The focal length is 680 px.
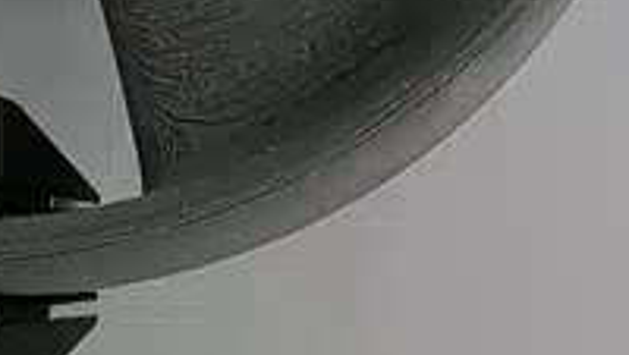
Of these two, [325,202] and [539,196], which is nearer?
[325,202]

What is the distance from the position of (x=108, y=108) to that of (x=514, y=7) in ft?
0.742

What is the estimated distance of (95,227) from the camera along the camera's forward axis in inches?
4.86

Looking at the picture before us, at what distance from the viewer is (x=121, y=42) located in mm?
152

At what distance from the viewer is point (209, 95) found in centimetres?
14.7

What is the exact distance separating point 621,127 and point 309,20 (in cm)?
20.4

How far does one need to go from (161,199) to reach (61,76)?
209 millimetres

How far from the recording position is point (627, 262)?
29.9 centimetres

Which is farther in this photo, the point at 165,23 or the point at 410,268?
the point at 410,268

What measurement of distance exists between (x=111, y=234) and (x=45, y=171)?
0.023 m

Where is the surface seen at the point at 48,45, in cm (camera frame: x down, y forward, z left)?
(-5.6, 31.2, 11.4)

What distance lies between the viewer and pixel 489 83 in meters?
0.124

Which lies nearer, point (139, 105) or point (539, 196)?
point (139, 105)

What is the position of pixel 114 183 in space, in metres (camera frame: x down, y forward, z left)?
(0.004, 0.312, 0.088)

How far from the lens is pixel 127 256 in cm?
12.4

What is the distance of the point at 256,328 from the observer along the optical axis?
1.017 feet

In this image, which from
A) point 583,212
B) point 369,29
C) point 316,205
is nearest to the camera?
point 316,205

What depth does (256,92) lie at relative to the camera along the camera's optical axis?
14.6cm

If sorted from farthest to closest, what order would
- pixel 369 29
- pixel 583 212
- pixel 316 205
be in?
pixel 583 212 > pixel 369 29 > pixel 316 205

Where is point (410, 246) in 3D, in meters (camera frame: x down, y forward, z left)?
(0.032, 0.305, -0.044)

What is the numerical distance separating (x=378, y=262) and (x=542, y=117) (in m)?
0.097

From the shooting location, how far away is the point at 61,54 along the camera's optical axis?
0.312m

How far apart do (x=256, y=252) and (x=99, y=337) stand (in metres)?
0.083
